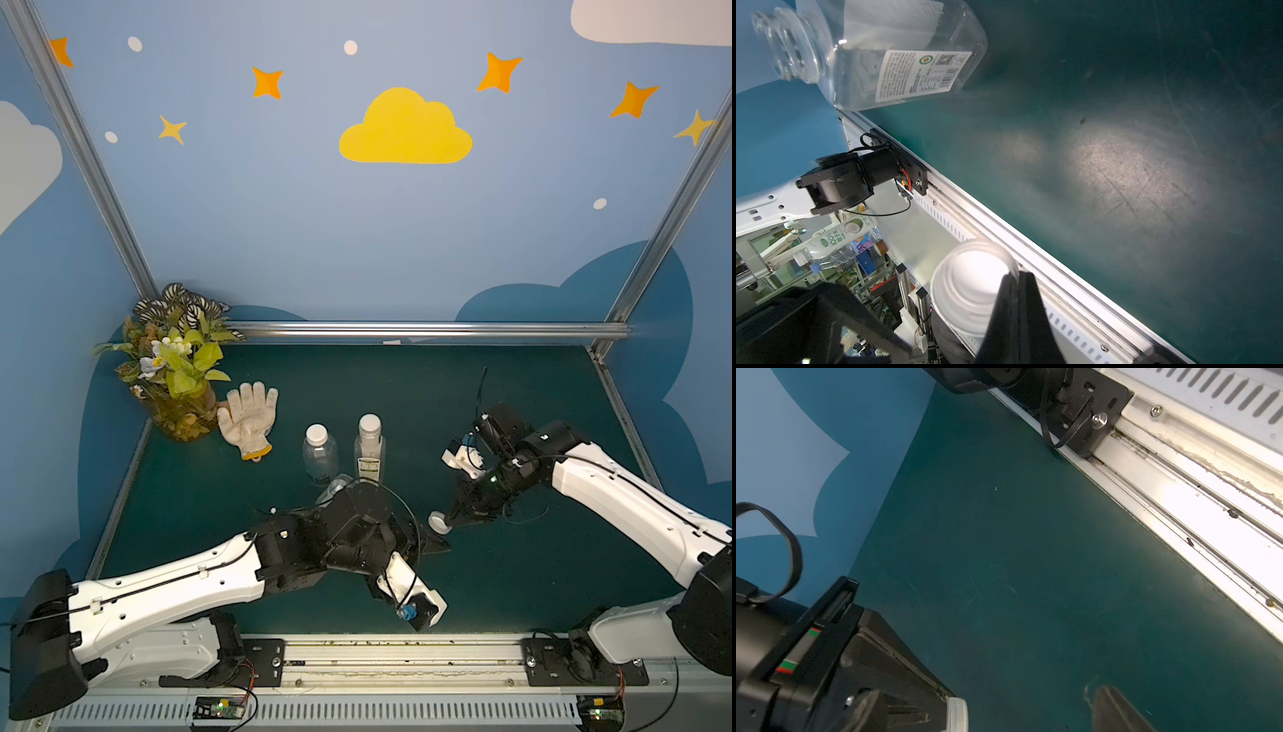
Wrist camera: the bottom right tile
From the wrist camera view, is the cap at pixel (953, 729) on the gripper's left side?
Yes

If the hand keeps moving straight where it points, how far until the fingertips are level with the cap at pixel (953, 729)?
Roughly 0.034 m

